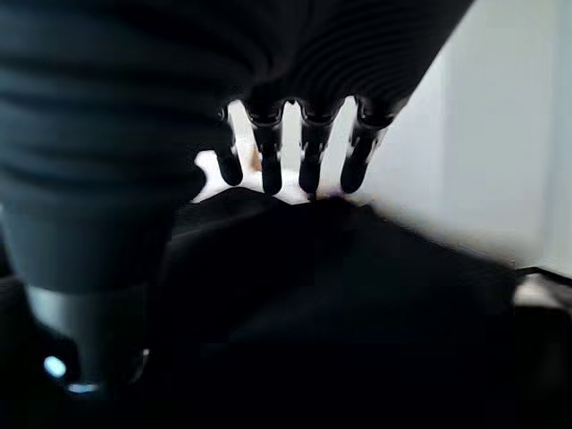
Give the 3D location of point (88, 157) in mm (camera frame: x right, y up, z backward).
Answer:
(-32, 12, -50)

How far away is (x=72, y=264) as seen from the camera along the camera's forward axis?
60mm

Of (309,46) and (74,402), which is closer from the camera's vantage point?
(309,46)

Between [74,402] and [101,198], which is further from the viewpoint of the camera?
[74,402]

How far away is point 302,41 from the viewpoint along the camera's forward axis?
6.3 cm

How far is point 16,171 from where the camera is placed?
0.050 metres

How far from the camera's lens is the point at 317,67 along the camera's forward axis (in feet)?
0.239

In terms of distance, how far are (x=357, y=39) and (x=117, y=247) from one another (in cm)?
7.1

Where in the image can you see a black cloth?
(339,295)

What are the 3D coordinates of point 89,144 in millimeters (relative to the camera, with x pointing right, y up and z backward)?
(-31, 14, -48)

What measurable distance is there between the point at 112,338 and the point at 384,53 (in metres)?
0.099

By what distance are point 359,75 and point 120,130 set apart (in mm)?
61

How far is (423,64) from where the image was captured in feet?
0.243

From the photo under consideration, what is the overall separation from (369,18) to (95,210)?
0.069m

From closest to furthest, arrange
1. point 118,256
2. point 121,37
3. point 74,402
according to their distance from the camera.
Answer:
1. point 121,37
2. point 118,256
3. point 74,402

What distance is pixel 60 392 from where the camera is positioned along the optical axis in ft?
0.322

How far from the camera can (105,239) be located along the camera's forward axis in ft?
0.194

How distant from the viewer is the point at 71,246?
0.188ft
